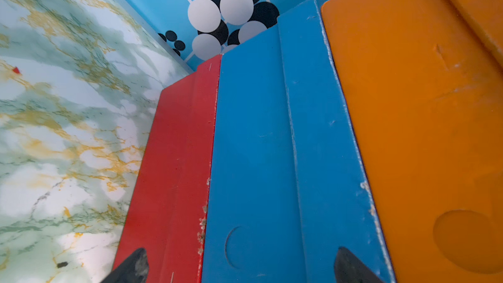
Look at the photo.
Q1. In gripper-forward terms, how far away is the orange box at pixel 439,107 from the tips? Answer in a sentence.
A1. Measured along the approach axis, the fingertips are short of the orange box at pixel 439,107 by 2.0 inches.

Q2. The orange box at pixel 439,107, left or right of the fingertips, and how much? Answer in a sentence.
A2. Taken left-right from the claw, the orange box at pixel 439,107 is located 4.4 inches to the right.

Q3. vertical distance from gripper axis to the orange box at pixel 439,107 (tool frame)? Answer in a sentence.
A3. In the tool frame, the up-or-down offset from the tool line to the orange box at pixel 439,107 is 2.0 inches up.

